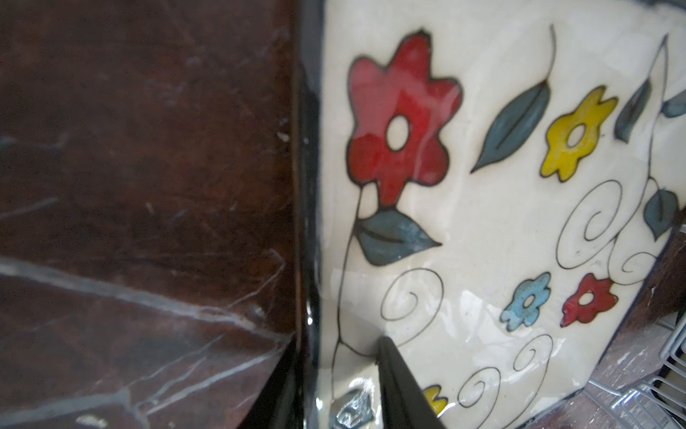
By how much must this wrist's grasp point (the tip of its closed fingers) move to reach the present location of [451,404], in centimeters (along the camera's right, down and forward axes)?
(6.2, 4.9, 4.0)

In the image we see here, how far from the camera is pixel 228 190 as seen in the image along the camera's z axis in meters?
0.07

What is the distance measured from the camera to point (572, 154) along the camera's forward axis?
0.10 meters

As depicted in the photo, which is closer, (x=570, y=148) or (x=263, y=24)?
(x=263, y=24)

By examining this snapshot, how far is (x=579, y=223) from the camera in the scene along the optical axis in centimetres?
11.7

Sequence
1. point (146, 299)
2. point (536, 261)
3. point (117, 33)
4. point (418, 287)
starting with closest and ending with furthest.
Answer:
point (117, 33) < point (146, 299) < point (418, 287) < point (536, 261)

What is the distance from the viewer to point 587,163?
10.2 centimetres

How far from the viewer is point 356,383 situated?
9.8 cm

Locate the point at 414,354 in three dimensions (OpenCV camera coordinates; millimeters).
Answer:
(32, 59, 108)

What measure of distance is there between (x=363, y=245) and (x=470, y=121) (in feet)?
0.16

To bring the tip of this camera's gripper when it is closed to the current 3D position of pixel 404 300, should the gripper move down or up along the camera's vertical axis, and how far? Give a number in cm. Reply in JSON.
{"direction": "up", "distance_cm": 1.9}

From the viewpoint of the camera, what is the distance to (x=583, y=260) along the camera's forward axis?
13.1cm

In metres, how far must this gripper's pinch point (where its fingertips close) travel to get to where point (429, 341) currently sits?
0.04

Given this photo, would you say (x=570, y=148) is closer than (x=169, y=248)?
No

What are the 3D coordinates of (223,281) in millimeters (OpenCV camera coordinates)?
(-38, 20, 77)

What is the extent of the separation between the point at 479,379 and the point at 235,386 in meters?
0.13

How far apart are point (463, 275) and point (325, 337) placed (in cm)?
6.1

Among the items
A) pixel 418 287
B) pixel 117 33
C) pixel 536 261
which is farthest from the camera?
pixel 536 261

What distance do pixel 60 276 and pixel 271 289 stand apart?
53 mm

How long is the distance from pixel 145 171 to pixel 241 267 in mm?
36

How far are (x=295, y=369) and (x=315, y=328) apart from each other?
0.042 feet

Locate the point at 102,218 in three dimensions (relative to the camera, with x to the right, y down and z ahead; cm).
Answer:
(-6.0, 0.1, 6.0)

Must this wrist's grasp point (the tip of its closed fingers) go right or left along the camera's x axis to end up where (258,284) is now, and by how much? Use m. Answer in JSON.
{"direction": "left", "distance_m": 0.027}

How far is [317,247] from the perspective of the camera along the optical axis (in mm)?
72

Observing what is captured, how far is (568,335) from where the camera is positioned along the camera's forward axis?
0.514 ft

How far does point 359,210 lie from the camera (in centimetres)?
7.1
